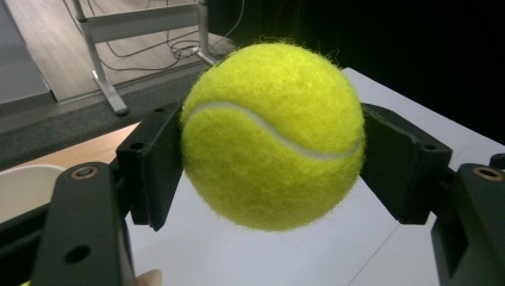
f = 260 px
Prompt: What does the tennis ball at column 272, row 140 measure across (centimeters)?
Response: Best guess: 6.6 centimeters.

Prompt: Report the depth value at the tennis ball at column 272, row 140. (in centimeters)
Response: 8.0 centimeters, roughly.

